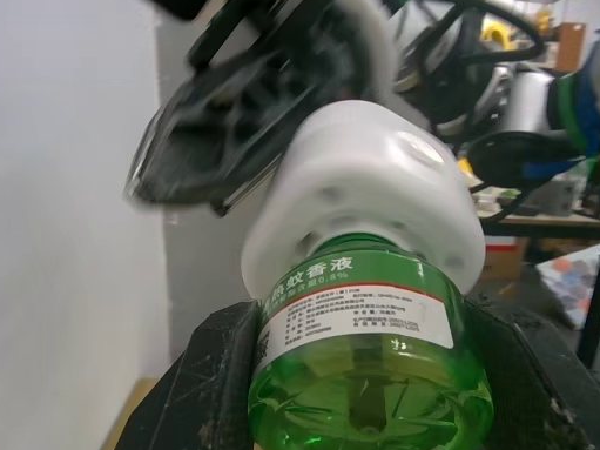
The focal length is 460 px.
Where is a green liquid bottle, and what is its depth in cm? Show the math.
Position in the image: (366, 374)
Opposite edges: (256, 361), (480, 361)
Span in pixels = 480 − 256 = 224 px
Physical span ≈ 3.6 cm
Distance from the camera = focal length × physical span / span in pixels = 460 × 3.6 / 224 = 7.4 cm
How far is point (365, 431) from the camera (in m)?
0.077
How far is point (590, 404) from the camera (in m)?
0.060
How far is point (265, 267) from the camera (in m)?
0.098
